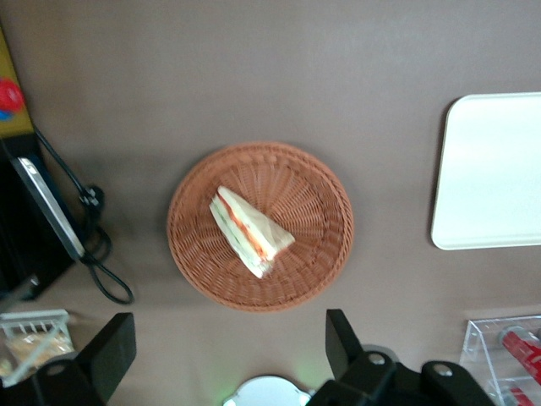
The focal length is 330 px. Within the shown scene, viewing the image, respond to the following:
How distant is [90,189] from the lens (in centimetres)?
52.1

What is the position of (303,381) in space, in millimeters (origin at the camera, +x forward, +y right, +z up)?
(689, 64, -367)

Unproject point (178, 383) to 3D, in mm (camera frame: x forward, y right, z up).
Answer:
(681, -197, -368)

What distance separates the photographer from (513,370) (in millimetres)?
691

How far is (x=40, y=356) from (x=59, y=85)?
48.2 centimetres

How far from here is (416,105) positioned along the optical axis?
0.51 meters

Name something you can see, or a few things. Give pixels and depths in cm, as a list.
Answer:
- sandwich [249,231]: 47.2 cm

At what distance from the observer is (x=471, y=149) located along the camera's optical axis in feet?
1.75

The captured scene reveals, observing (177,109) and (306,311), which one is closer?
(177,109)

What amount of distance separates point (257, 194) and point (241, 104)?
0.14 m

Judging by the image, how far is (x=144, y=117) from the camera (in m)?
0.51

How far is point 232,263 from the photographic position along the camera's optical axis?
1.903 feet

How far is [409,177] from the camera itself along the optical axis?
0.55m

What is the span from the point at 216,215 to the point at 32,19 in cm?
37.4

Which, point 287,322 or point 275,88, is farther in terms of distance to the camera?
point 287,322

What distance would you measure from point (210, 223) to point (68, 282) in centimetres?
29.5

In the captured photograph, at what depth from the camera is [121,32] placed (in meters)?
0.47

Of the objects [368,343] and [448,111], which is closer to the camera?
[448,111]
